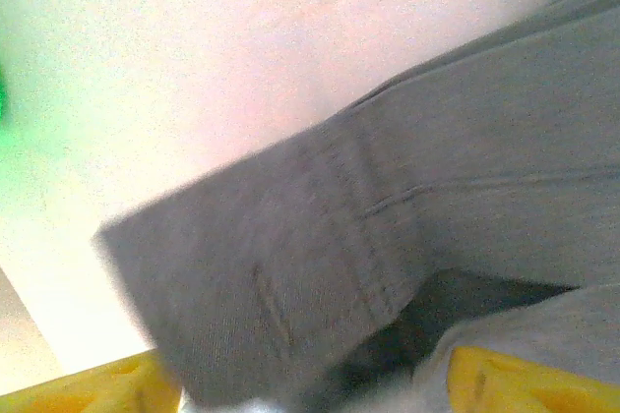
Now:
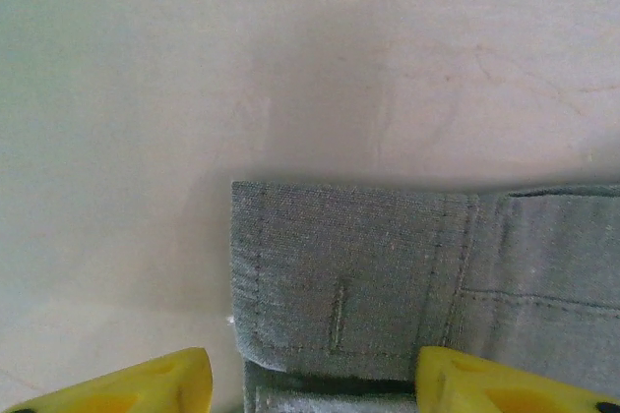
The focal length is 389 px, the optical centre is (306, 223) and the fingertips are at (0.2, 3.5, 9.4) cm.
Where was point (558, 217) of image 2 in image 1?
[401, 108]
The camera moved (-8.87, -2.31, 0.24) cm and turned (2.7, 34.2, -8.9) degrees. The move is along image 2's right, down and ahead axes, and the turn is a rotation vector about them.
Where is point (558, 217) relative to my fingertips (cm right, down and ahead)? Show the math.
Match in image 1: (401, 108)
Lens distortion: small
With the camera's turn undone = (401, 108) rotated by (-2.7, -34.2, 8.9) degrees = (178, 123)
Shift in x = 178 − 558 = -380 px
Pixels from centre = 178 − 306 = -128 px
Depth = (focal length × move right − pixels from centre × move ahead) ÷ shift = (389 × (-8.87) − (-128) × 0.24) ÷ (-380) = (-3450.43 − (-30.72)) ÷ (-380) = -3419.71 ÷ (-380) = 9.0 cm
Right of the camera = (x − centre x) × depth ÷ focal length = (558 − 306) × 9.0 ÷ 389 = 5.8 cm
Down from the camera = (y − centre y) × depth ÷ focal length = (217 − 223) × 9.0 ÷ 389 = -0.1 cm
From the fingertips = (right, down, depth) − fingertips = (5.8, -0.1, 9.0) − (0.2, 3.5, 9.4) = (5.6, -3.6, -0.4) cm
Between the fingers? no
